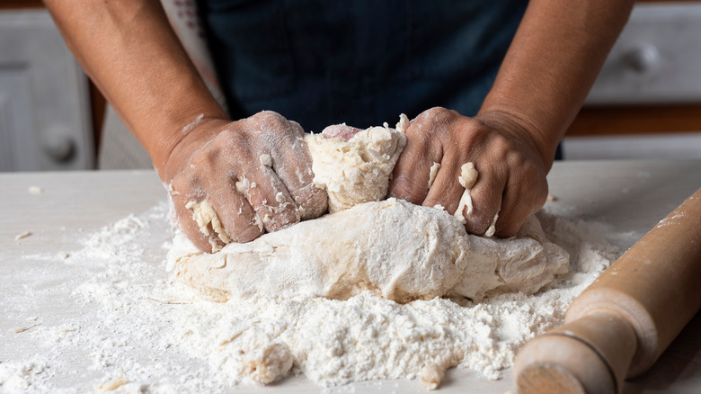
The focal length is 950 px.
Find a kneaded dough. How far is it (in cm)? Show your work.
Position in the image: (370, 240)
Edge pixels: (173, 243), (564, 251)
Apparent size = √((564 − 173)² + (251 − 243)²) = 391 px
Actual size ≈ 24.0 cm
Depth = focal length × actual size / apparent size = 950 × 24.0 / 391 = 58.3 cm
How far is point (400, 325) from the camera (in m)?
0.536
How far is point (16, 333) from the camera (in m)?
0.575
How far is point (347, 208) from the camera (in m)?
0.604
